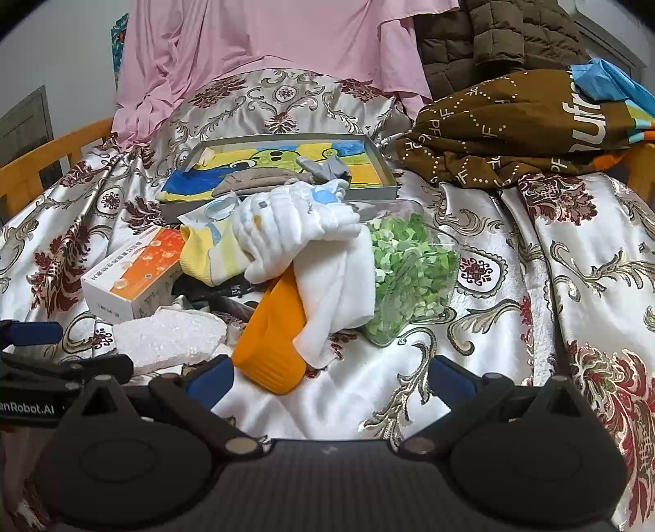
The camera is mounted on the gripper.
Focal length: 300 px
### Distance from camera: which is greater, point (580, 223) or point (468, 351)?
point (580, 223)

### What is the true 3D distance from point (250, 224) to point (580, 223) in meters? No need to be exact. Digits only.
0.35

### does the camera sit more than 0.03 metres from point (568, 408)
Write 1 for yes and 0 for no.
1

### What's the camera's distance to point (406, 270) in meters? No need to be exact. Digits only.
0.22

